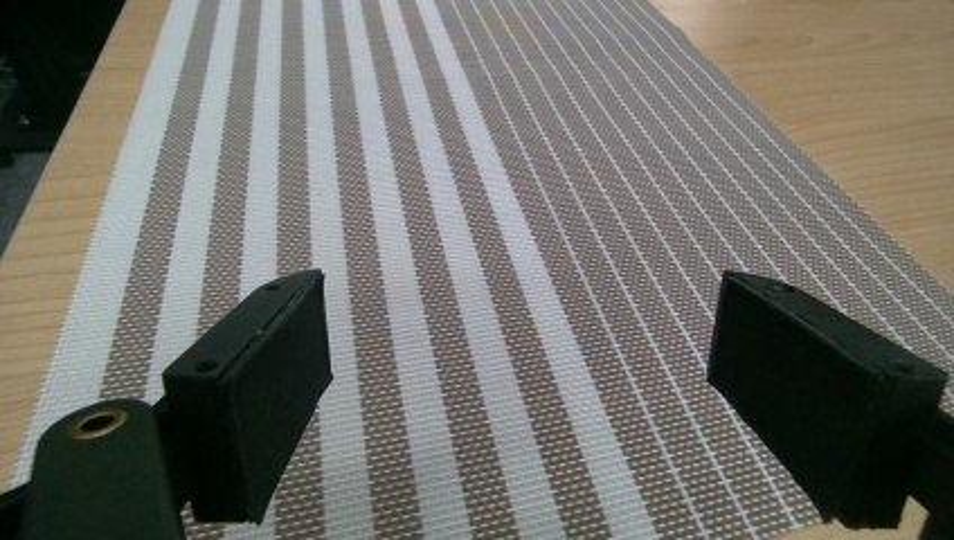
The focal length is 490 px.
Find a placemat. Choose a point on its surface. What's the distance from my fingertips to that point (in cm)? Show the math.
Where the fingertips would meet: at (518, 302), depth ~ 11.4 cm
Placemat: at (502, 156), depth ~ 21.1 cm
Forward = object depth - fingertip depth = 21.1 - 11.4 = 9.7 cm
Right of the fingertips ~ 0.1 cm
Down from the fingertips ~ -5.7 cm
Straight-line distance = sqrt(forward**2 + right**2 + down**2) = sqrt(9.7**2 + 0.1**2 + (-5.7)**2) = 11.3 cm
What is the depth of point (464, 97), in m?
0.24
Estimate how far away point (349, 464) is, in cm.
12.5
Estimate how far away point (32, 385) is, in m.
0.13
